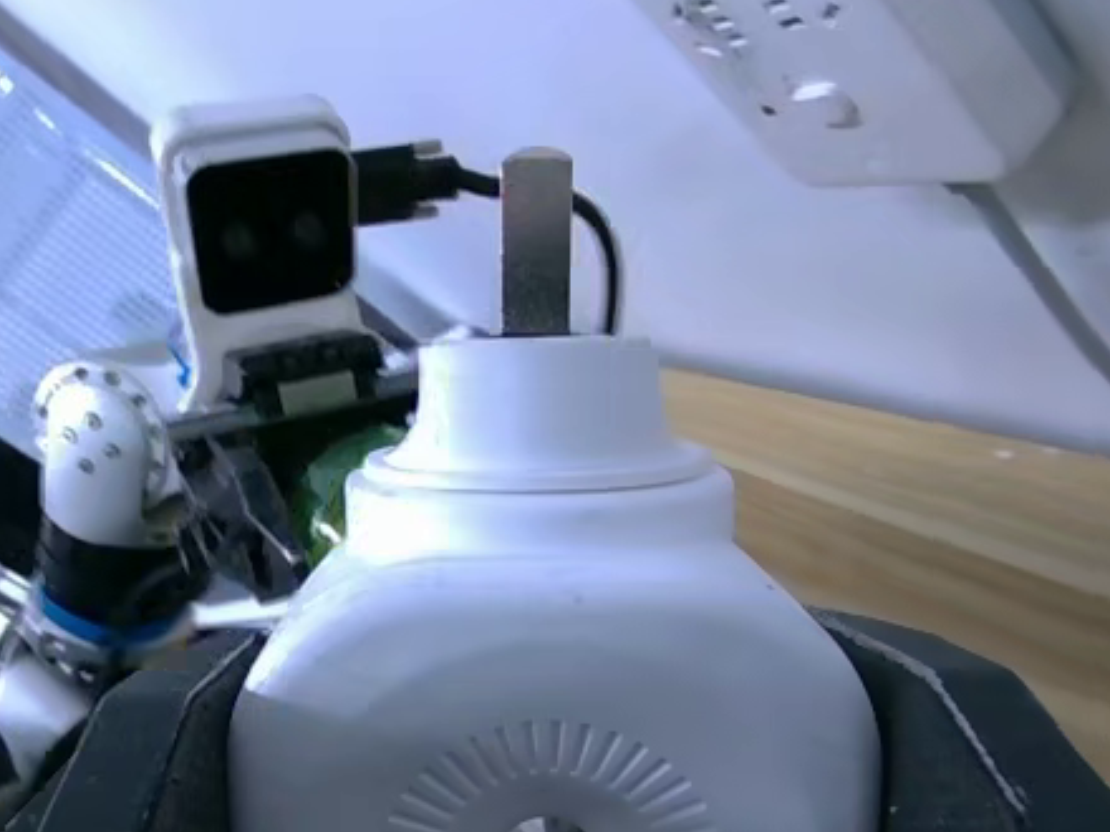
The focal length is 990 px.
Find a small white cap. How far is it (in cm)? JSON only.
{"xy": [546, 412], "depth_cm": 8.3}
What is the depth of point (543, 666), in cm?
7.8
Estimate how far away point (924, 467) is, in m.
0.446
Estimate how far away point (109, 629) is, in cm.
38.8
